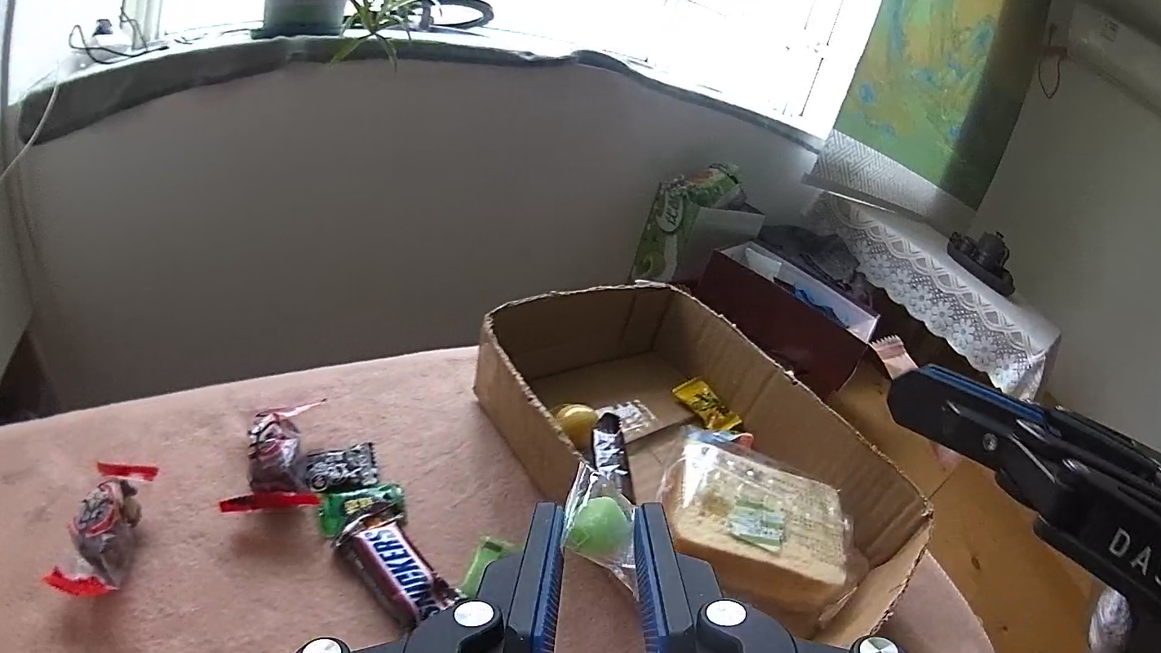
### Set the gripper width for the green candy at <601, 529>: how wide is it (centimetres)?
1.4 centimetres wide.

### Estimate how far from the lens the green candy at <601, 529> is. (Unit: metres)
I'd say 0.112 metres.

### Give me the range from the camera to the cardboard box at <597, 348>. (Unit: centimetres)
I'd say 37.1 centimetres.

